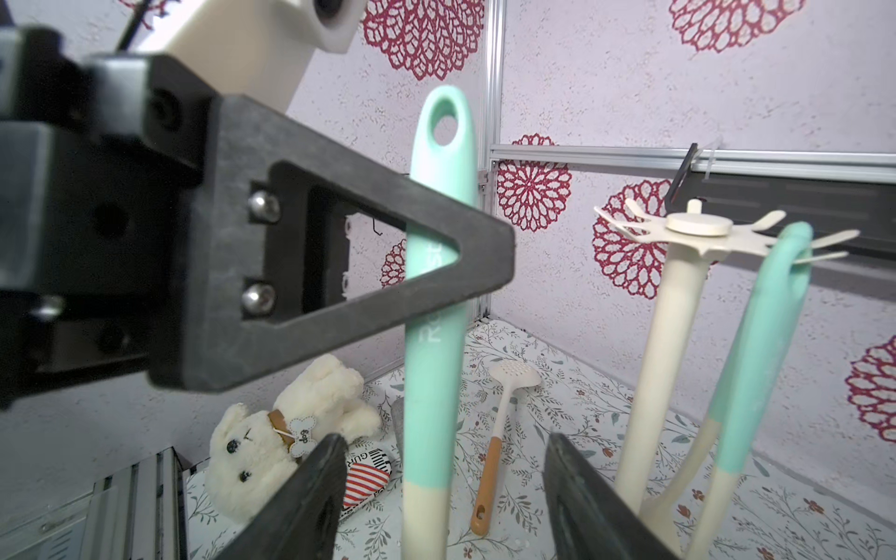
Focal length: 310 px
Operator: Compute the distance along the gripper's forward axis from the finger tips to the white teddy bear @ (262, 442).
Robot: Around 0.224 meters.
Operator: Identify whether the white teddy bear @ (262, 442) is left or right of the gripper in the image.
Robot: Left.
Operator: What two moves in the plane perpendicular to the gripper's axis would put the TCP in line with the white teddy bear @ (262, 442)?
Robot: 0.252 meters left, then 0.296 meters down.
